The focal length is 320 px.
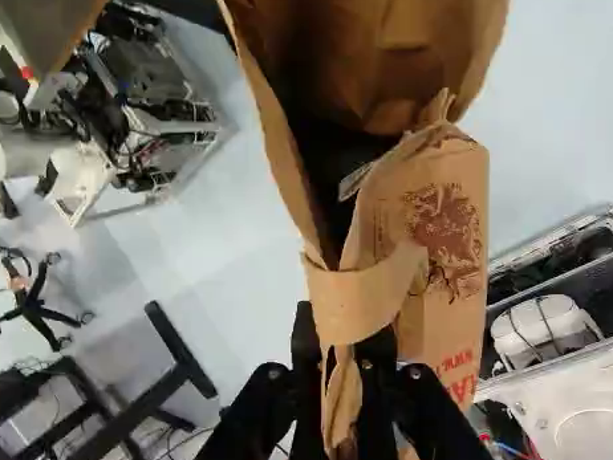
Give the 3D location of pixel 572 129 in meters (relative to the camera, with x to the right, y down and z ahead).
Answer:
(0.721, -0.275, 0.781)

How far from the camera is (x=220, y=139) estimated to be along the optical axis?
1.259 metres

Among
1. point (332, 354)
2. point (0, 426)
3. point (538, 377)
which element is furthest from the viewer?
point (0, 426)

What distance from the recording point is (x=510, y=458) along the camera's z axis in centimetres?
59.3

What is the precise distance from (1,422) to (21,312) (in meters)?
1.092

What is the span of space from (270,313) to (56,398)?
2.094 m

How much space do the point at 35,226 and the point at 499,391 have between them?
2.426 meters

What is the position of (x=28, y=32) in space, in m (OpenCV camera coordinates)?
(-0.475, -0.339, 0.589)

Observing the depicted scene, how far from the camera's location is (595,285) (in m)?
0.593

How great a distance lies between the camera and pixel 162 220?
151.5 cm

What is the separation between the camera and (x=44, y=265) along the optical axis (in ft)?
6.203

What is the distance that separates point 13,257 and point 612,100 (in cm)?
303.8

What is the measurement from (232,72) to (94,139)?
0.503 meters

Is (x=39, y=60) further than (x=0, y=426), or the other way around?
(x=0, y=426)

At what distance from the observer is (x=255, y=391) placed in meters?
0.117

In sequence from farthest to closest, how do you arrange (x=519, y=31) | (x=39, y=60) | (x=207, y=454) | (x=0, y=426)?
(x=0, y=426), (x=519, y=31), (x=39, y=60), (x=207, y=454)

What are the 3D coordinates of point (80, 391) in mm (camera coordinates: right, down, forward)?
(-1498, 1083, 2230)

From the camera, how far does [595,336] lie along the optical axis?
1.645ft

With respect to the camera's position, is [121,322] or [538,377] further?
[121,322]

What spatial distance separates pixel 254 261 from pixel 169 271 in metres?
0.501

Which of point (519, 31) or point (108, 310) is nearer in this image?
point (519, 31)

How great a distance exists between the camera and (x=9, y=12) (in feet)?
1.952

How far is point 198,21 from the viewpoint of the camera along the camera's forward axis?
37.73 inches
